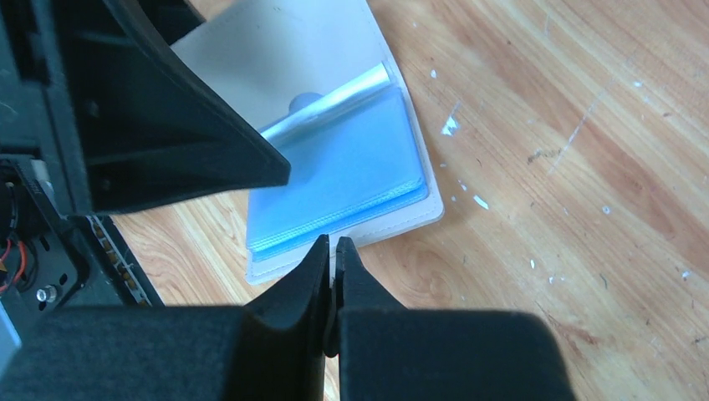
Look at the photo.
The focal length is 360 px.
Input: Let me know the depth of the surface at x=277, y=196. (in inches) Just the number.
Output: 7.3
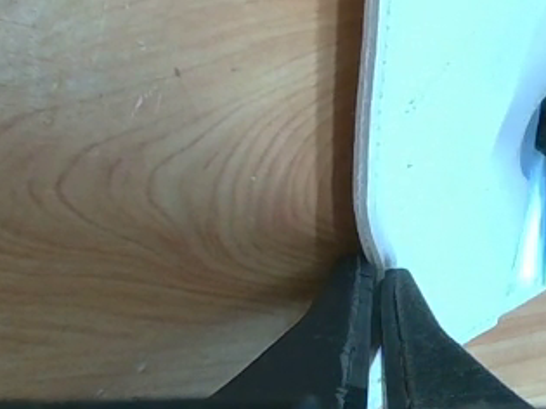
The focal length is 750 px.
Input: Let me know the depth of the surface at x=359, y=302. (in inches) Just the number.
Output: 4.7
